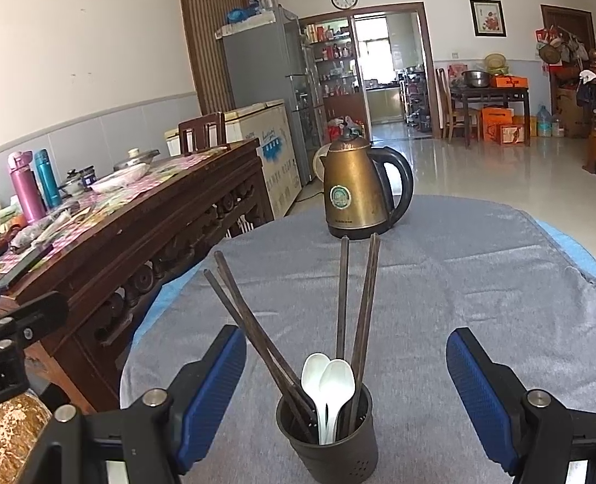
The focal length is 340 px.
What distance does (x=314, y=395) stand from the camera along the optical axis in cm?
27.8

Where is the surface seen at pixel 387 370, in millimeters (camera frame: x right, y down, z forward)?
(111, 165, 396)

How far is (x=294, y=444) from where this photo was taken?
0.767 ft

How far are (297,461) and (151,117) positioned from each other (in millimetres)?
2256

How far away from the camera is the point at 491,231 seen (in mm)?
638

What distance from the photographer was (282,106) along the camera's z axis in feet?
8.950

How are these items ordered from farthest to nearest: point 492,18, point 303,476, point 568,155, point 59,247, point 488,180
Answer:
point 492,18 > point 568,155 > point 488,180 > point 59,247 > point 303,476

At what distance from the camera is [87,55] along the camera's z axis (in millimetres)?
1422

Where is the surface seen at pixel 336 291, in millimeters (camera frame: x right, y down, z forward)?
(67, 86, 583)

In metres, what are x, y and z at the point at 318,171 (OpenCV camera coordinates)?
(0.171, -0.612, 2.867)

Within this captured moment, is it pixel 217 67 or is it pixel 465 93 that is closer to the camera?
pixel 217 67

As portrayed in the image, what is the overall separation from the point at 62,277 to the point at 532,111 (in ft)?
17.632

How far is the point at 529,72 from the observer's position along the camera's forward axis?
3.534 metres

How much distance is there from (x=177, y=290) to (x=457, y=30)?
4.870 meters

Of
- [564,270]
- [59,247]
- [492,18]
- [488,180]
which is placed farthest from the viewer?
[492,18]

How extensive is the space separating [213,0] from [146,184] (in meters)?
3.009

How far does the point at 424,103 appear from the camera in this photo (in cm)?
447.9

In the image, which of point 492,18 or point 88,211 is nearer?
point 88,211

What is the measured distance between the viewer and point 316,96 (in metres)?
3.843

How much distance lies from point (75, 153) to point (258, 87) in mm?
2033

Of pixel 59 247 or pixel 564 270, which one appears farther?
pixel 59 247

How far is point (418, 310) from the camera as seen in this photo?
484mm

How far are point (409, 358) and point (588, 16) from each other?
597.9cm
